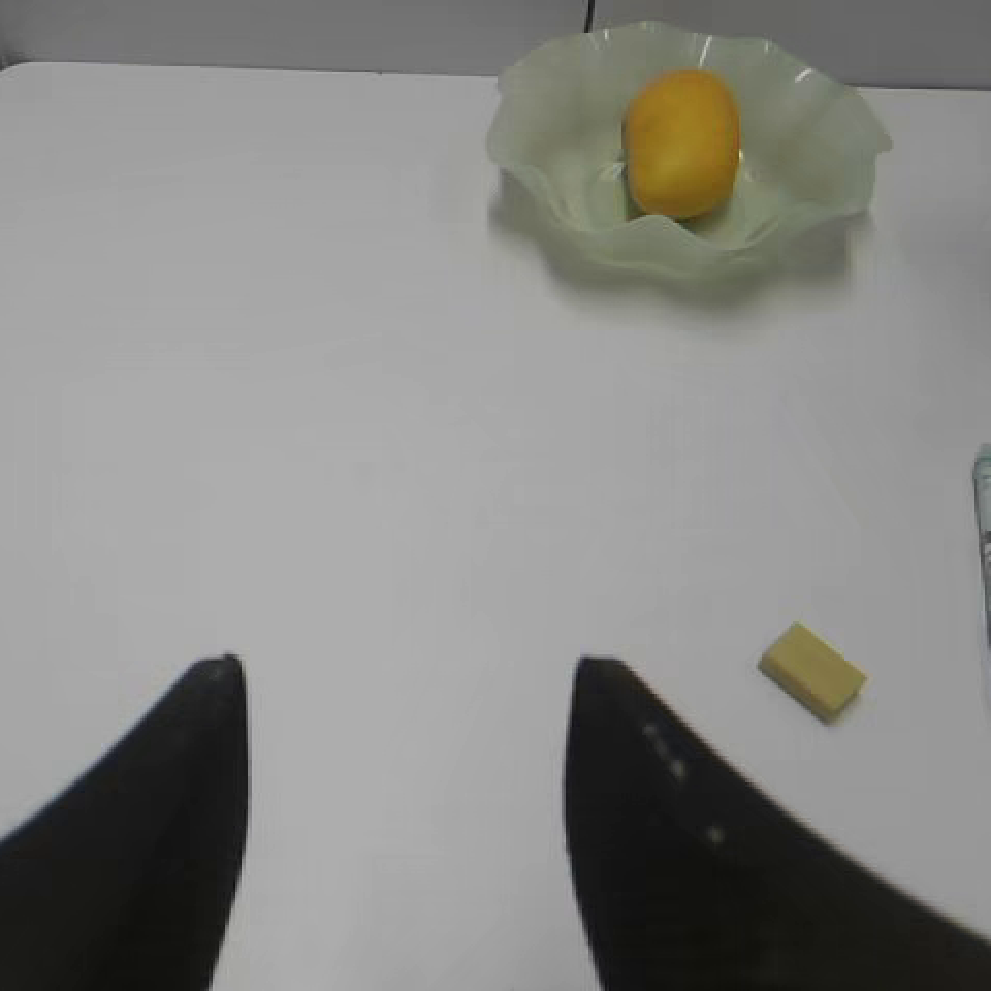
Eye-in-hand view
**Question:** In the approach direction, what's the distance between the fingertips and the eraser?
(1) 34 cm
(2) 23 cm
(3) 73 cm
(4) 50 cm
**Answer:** 2

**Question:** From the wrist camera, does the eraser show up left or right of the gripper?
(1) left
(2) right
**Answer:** 2

